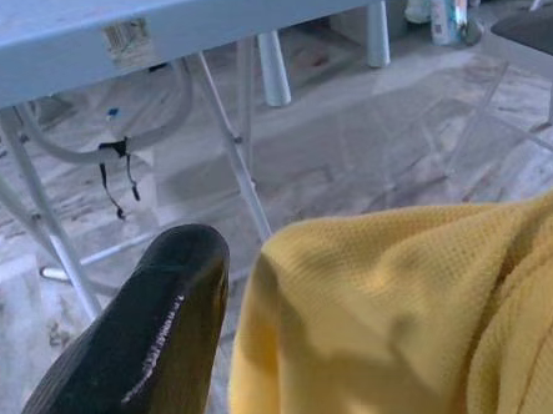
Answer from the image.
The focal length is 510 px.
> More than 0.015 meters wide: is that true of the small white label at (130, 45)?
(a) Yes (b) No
a
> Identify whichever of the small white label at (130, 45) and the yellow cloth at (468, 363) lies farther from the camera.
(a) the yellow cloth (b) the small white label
b
